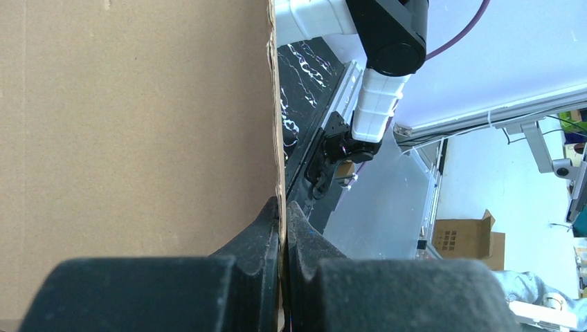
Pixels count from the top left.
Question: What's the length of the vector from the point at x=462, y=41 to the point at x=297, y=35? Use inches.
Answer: 19.5

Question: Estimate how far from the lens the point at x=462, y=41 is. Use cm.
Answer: 66.6

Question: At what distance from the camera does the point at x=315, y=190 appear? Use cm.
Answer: 63.9

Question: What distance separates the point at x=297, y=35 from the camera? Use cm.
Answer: 37.3

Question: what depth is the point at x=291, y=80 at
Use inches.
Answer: 25.5

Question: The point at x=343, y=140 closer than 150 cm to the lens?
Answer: Yep

